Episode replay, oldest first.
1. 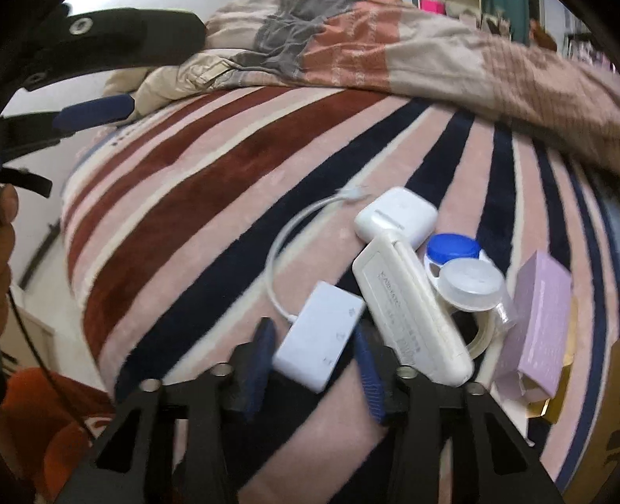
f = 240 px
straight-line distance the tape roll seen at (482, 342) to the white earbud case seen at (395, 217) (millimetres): 86
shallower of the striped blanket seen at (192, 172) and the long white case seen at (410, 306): long white case
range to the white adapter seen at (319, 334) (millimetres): 105
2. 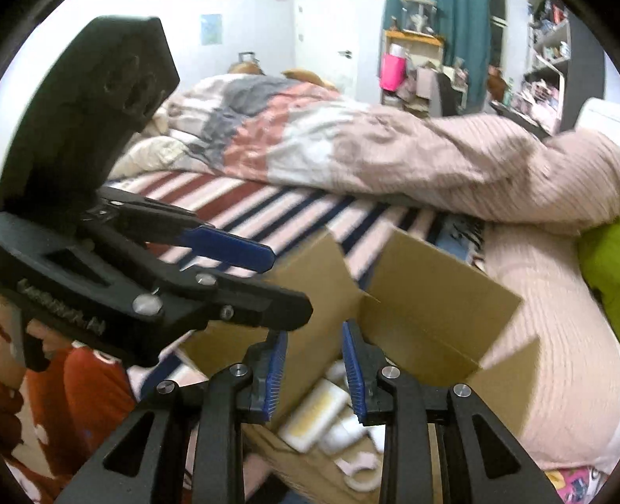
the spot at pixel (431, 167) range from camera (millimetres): 381
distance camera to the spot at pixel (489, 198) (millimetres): 364
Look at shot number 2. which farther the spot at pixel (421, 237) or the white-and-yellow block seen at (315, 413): spot at pixel (421, 237)
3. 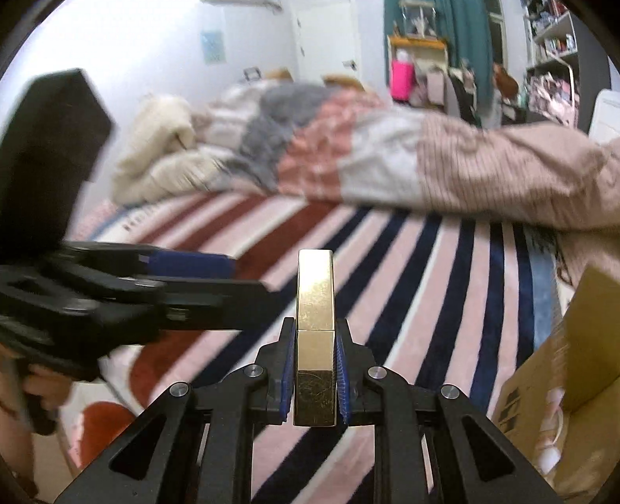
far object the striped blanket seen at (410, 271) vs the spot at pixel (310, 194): spot at pixel (310, 194)
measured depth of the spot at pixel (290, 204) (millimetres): 515
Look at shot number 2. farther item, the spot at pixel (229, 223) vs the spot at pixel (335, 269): spot at pixel (229, 223)
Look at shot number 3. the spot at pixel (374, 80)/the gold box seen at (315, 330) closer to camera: gold box seen at (315, 330)
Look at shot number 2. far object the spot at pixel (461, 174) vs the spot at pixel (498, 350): spot at pixel (461, 174)
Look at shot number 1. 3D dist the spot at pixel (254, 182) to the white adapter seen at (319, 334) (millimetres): 139
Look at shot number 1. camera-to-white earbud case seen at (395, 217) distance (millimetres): 138
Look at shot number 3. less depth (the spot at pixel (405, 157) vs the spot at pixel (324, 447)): spot at pixel (324, 447)
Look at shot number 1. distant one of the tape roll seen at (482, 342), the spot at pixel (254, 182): spot at pixel (254, 182)
